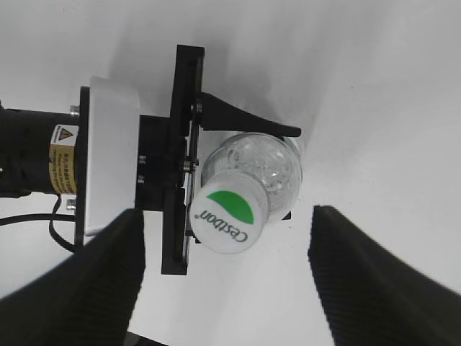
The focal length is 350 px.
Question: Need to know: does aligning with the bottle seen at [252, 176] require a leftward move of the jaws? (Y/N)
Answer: N

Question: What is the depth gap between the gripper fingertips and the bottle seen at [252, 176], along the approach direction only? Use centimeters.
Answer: 3.1 cm

